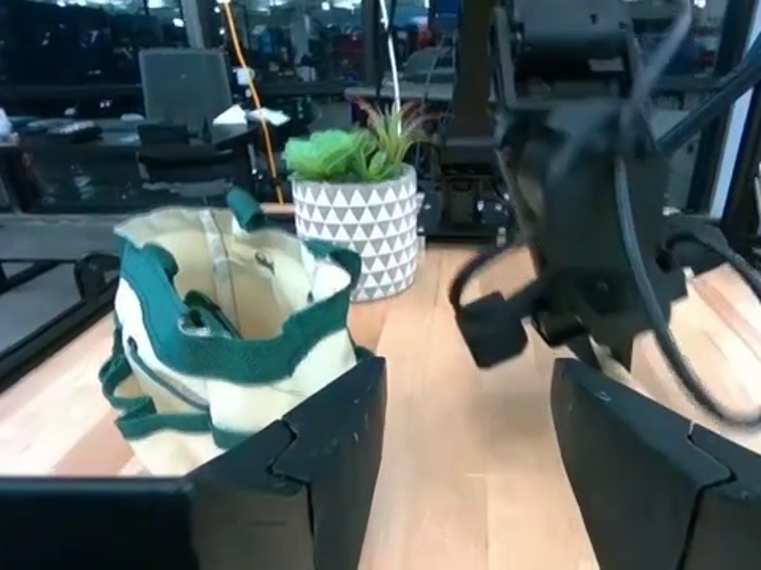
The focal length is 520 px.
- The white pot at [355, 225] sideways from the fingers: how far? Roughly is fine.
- Left 8 cm
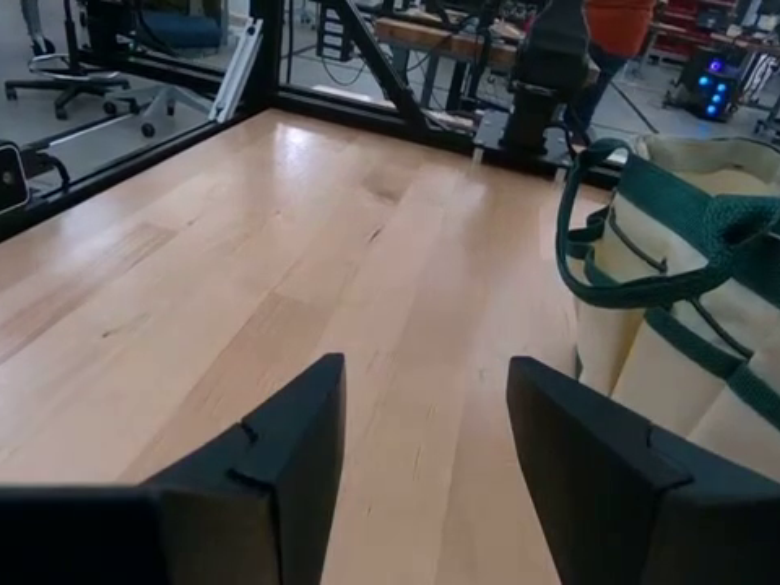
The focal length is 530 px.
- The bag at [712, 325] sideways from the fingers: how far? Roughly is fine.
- Right 11 cm
